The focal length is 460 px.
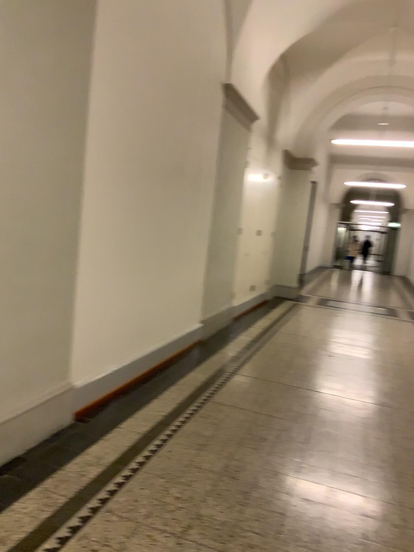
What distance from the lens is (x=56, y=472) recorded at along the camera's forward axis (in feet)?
8.01

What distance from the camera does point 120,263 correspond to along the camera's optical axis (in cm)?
340

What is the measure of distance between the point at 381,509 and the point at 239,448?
879 millimetres

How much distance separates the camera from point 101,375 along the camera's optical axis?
3.35 metres

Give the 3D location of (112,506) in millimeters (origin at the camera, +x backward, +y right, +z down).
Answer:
(-2229, -458, 1153)

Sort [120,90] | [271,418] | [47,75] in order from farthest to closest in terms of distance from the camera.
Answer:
[271,418] → [120,90] → [47,75]

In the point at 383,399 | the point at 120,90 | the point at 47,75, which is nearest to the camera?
the point at 47,75

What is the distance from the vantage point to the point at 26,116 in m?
2.29

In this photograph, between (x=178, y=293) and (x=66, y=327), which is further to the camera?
(x=178, y=293)

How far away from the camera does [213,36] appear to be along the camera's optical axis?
14.8ft

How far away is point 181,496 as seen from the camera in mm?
2363

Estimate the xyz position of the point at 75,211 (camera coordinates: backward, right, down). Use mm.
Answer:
(-2789, -797, -357)

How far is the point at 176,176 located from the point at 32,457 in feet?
8.36

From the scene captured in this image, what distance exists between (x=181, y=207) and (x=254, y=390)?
1.80 meters

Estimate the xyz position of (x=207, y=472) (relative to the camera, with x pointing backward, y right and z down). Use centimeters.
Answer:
(-261, 0, 115)

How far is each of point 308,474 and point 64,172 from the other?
2272 millimetres

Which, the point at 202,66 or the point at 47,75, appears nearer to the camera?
the point at 47,75

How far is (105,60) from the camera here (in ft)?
9.42

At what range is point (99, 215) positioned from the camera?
3.05 metres

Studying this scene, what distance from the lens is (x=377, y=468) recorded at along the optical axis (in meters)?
2.89

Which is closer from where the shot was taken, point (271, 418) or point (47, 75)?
point (47, 75)

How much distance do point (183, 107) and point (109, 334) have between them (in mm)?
2082

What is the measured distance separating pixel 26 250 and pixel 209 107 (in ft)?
9.49
